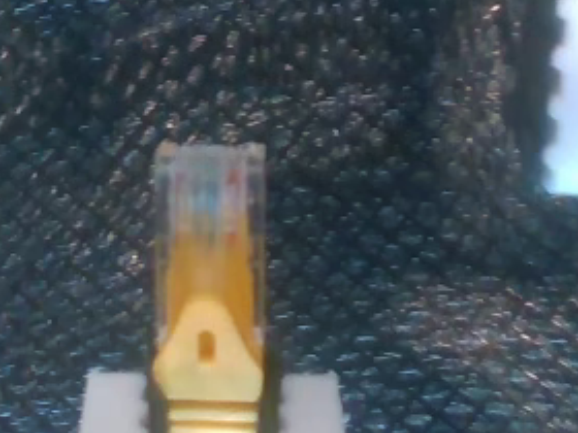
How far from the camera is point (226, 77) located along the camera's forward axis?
1.385 feet

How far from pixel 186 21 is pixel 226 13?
0.014 m

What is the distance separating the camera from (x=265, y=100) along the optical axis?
421 mm

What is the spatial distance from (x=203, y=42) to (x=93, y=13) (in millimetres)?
40

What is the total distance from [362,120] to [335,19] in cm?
3.6

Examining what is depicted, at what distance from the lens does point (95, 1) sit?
16.87 inches

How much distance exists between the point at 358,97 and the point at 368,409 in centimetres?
10.1

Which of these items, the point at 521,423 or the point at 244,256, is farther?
the point at 521,423

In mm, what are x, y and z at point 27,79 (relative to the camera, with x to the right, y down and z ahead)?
(-90, -47, 427)

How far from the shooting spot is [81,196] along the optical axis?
0.421 m

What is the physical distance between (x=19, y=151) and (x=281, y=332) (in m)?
0.108

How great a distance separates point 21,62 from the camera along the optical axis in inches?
16.84

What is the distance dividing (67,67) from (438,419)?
170mm

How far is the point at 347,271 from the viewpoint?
0.412 metres

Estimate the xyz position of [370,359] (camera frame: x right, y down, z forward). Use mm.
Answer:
(26, 46, 408)

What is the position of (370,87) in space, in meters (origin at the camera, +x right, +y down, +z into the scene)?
(0.027, -0.043, 0.419)

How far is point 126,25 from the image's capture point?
427mm

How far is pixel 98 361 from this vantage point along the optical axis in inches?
16.30

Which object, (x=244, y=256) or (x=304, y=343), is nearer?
(x=244, y=256)

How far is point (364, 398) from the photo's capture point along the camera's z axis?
1.333 ft
